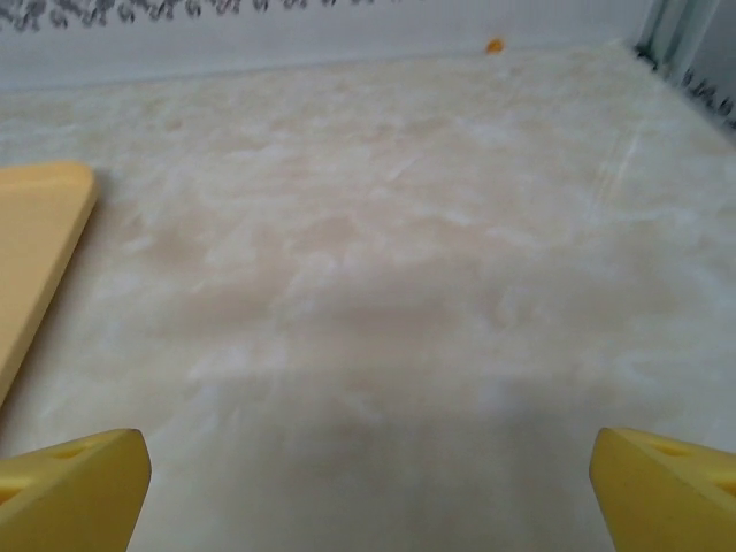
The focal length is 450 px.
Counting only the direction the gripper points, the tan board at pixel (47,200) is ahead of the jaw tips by 20 centimeters.
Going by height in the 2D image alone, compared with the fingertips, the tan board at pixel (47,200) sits higher.
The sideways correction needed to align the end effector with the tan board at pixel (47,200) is 20 centimeters to the left.
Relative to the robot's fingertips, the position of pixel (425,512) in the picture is lower.
